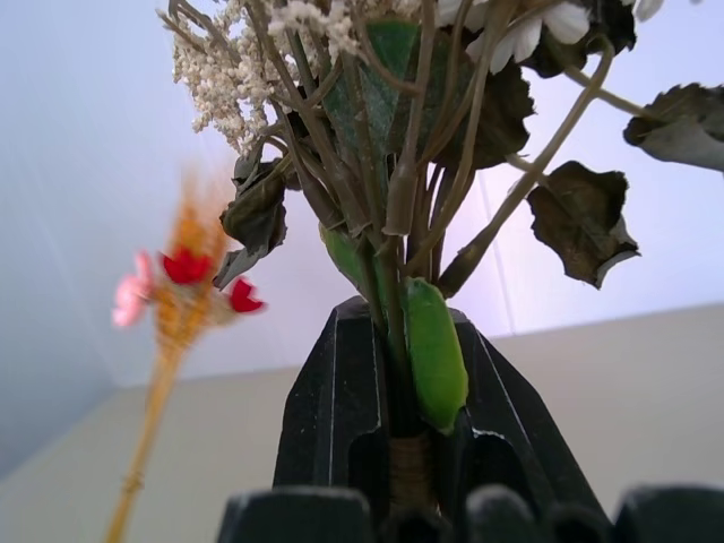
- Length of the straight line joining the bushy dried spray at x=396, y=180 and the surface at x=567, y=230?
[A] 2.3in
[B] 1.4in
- [A]
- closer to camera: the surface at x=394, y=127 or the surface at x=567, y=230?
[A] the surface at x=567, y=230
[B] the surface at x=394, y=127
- [B]
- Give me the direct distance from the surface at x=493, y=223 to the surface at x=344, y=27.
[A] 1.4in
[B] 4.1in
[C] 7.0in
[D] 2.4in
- [D]
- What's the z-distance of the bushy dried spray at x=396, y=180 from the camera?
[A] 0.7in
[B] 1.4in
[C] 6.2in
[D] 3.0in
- [D]
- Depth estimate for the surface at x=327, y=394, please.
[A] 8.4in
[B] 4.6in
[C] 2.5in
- [C]
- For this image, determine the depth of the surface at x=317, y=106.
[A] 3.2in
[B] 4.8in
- [A]
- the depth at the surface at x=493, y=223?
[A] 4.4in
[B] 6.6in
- [A]
